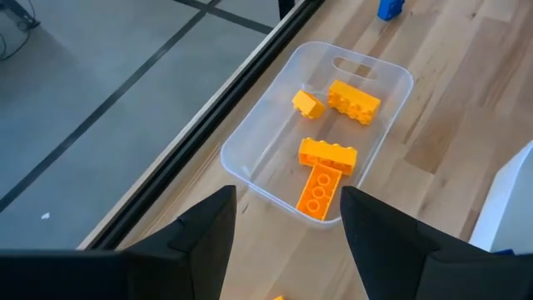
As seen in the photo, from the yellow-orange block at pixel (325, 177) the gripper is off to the left.
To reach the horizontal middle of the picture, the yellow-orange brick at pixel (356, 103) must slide left.
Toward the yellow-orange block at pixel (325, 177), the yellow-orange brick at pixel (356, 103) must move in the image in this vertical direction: down.
